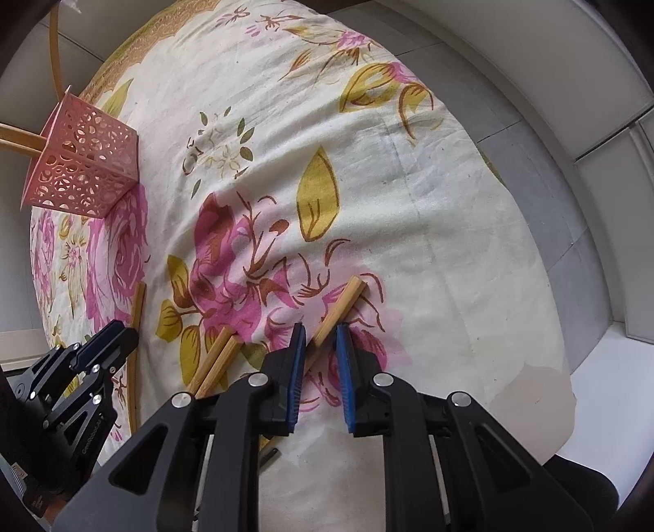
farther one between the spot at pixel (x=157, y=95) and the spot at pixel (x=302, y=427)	the spot at pixel (x=157, y=95)
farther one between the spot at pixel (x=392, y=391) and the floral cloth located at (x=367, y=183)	the floral cloth located at (x=367, y=183)
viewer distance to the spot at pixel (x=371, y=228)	12.4 cm
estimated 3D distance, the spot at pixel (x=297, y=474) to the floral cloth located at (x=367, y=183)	18.7 cm
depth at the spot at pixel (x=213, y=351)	14.0 cm
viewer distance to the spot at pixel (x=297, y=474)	12.9 cm
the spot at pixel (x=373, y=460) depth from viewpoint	11.9 cm
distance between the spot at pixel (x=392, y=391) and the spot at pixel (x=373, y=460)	9.3 cm
